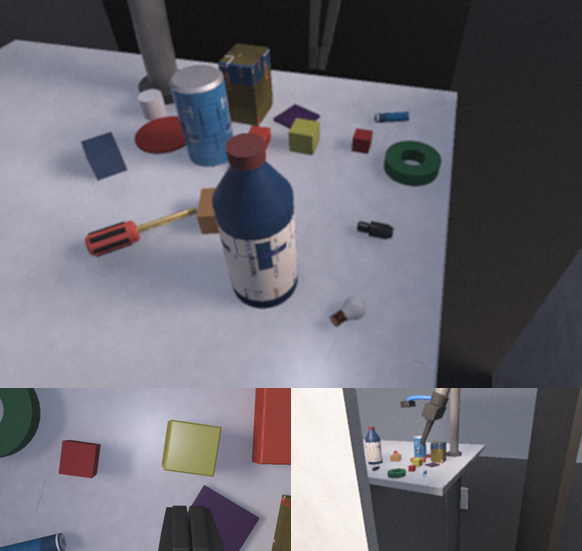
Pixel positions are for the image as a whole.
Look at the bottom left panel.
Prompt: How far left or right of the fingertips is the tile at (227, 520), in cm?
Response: 3.9 cm to the right.

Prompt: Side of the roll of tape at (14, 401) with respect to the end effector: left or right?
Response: Confirmed: left.

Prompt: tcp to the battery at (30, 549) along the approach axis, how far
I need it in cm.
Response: That'd be 5.5 cm.

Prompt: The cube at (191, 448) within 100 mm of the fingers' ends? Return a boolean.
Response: True

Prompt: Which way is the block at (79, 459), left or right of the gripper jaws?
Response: Left, judging by the image.

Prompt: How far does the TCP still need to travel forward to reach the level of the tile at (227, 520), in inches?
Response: The tile at (227, 520) is 3.2 in ahead.

